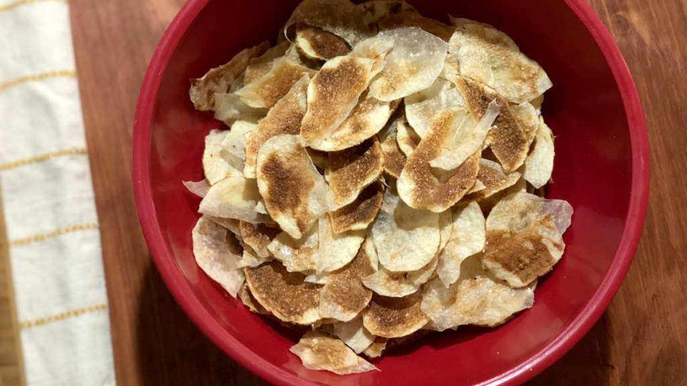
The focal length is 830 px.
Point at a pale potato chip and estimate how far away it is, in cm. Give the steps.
Pixel: (473, 299)
Edge pixels: (422, 303), (533, 296)
Span in pixels = sqrt((533 - 422)^2 + (303 - 296)^2) = 111 px
Real span ≈ 5.5 cm
Distance from the camera = focal length * real span / span in pixels = 830 * 5.5 / 111 = 41.1 cm
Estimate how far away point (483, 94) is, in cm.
41.0
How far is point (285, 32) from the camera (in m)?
0.421
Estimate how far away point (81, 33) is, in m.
0.477
